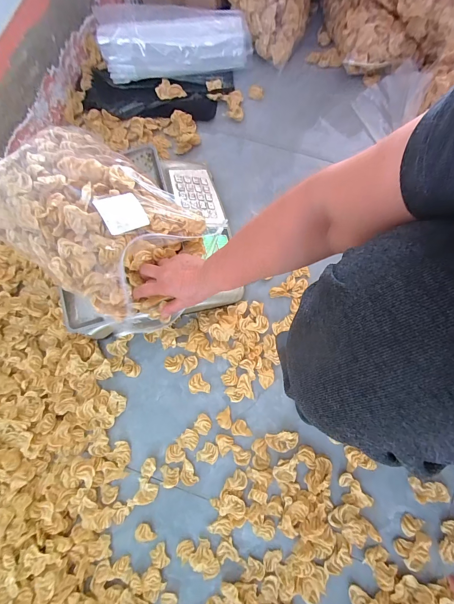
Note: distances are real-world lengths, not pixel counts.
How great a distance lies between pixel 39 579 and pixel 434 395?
29.36 inches

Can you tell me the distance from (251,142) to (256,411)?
644 mm

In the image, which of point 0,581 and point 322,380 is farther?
point 0,581

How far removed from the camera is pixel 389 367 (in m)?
0.129

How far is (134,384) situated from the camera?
62.0 cm

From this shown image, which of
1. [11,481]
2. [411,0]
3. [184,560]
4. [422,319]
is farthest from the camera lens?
[411,0]

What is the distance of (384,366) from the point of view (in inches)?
5.15

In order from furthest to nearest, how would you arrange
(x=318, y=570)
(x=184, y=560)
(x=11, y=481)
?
1. (x=11, y=481)
2. (x=184, y=560)
3. (x=318, y=570)

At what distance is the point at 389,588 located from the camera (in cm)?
43.8

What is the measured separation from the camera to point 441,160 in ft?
0.537

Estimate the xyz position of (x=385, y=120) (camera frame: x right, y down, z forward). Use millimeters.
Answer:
(398, -435, 700)

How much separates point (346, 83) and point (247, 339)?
69.7cm

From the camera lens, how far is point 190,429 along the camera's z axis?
1.874 ft

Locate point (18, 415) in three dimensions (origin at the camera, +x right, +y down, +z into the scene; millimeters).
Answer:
(-415, 240, 605)

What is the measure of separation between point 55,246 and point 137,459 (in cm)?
43.0

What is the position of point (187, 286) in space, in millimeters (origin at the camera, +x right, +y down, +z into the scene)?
(-57, -17, 462)

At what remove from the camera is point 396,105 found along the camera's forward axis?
2.313 ft

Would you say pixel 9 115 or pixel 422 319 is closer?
pixel 422 319

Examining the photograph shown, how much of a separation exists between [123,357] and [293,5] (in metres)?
0.902

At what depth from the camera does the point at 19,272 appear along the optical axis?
27.89 inches

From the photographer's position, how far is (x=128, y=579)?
0.511m

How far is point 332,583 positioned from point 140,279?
0.667m

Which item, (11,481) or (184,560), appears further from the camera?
(11,481)
